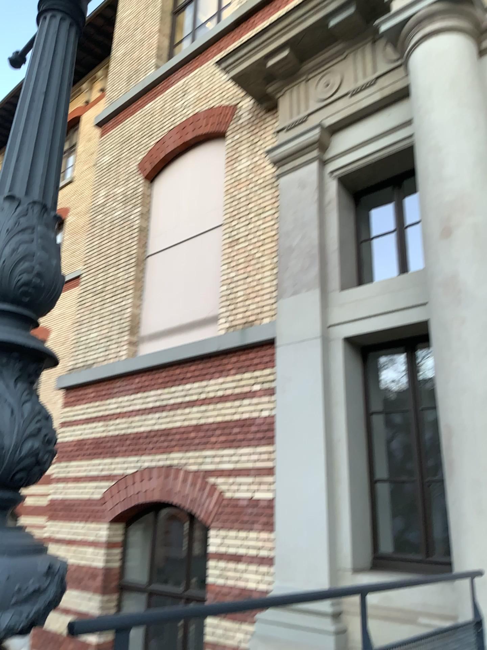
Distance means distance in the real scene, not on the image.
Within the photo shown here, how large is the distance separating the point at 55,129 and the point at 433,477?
13.5ft

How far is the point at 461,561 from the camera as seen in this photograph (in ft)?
9.88

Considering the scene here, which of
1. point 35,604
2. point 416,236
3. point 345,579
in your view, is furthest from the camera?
point 416,236

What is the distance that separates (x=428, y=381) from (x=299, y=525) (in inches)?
65.5

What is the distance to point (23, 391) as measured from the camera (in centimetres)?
105

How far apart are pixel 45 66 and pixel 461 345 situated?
9.11 ft

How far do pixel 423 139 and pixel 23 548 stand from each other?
391cm

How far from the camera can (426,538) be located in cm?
432

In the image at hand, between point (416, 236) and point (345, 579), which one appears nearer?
point (345, 579)

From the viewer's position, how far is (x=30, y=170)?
1.25 metres

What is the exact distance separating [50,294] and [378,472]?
4.10 m

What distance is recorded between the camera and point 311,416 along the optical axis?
15.9ft

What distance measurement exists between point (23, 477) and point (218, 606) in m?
0.64

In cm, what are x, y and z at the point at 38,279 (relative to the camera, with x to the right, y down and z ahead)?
(-44, -8, 116)

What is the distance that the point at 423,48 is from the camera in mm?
4230

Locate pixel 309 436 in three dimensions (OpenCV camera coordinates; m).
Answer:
(0.59, 1.05, 4.79)

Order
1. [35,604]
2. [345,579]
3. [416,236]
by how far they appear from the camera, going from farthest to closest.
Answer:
1. [416,236]
2. [345,579]
3. [35,604]

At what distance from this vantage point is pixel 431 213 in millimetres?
3756

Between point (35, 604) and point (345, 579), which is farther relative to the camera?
point (345, 579)

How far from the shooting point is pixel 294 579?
175 inches

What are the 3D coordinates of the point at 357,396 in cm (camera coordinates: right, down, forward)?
(105, 71, 491)

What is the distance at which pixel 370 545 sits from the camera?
14.9ft
